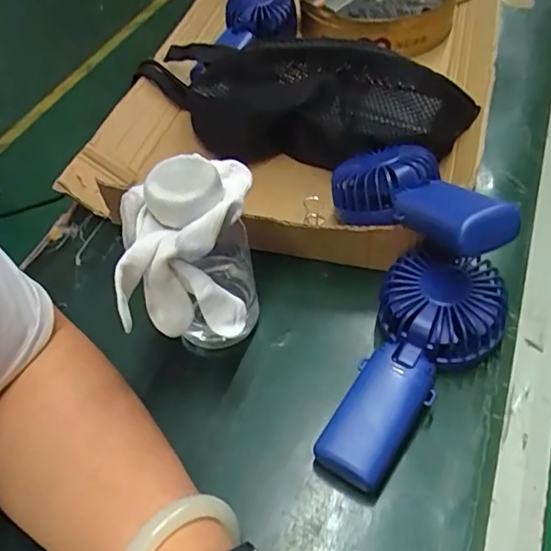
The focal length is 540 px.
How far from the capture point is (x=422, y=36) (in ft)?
1.890

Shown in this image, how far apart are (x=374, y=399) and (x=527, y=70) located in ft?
1.625

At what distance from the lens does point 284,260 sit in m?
0.449

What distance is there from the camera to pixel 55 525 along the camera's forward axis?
0.933 feet

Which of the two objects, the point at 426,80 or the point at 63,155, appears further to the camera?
the point at 63,155

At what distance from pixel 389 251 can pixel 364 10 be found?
0.337 meters

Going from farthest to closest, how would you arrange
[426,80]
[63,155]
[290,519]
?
1. [63,155]
2. [426,80]
3. [290,519]

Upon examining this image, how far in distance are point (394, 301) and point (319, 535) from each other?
157 mm

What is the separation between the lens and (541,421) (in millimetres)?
356

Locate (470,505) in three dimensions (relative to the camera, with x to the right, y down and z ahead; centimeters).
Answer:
(11.8, 13.9, 32.3)

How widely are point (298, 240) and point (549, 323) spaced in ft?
0.658

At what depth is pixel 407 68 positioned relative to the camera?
465 millimetres

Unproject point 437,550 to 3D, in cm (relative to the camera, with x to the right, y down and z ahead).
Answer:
(9.4, 15.9, 31.0)

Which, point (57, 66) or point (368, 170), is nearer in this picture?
point (368, 170)

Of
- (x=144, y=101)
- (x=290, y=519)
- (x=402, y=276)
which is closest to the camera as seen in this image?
(x=290, y=519)

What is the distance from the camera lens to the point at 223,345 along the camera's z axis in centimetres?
40.4

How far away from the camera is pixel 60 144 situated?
6.041 feet

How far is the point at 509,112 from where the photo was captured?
56.2cm

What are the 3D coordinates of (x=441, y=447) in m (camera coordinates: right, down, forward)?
(0.108, 0.113, 0.351)

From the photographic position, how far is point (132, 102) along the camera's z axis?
56.1cm

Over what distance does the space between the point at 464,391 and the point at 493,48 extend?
40.2cm

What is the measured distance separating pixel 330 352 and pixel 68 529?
0.679 ft

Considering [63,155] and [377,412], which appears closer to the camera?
[377,412]
